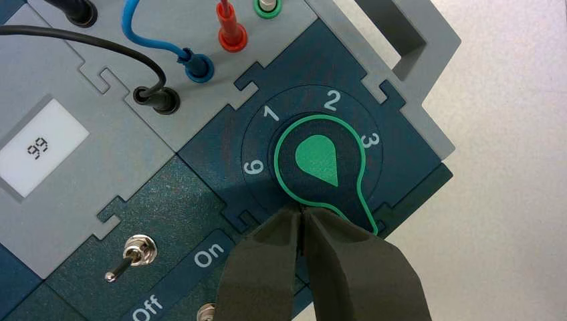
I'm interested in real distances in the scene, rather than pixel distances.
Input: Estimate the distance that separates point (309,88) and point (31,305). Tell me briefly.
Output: Around 0.173 metres, point to point.
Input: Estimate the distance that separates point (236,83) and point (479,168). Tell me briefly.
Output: Around 0.210 metres, point to point.
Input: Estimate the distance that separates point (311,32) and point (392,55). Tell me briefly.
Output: Around 0.110 metres, point to point.
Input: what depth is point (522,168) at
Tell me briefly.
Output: 0.230 metres, roughly.
